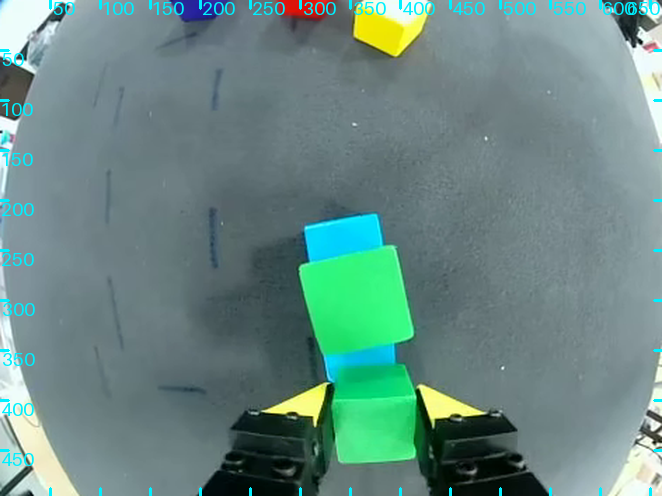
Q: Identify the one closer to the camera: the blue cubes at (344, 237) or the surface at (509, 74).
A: blue cubes at (344, 237)
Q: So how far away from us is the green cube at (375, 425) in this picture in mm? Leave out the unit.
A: 91
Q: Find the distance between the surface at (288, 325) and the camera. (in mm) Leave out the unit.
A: 148
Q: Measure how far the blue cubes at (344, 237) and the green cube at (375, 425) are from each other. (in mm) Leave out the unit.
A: 73
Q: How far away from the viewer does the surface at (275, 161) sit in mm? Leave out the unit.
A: 149
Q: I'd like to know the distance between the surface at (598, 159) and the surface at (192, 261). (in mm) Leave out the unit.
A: 276
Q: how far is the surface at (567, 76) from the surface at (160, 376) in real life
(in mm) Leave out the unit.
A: 355
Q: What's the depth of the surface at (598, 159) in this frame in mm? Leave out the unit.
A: 141
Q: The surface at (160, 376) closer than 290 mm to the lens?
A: yes
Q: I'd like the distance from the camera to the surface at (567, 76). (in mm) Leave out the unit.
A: 142
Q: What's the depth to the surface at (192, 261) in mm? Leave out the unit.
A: 151
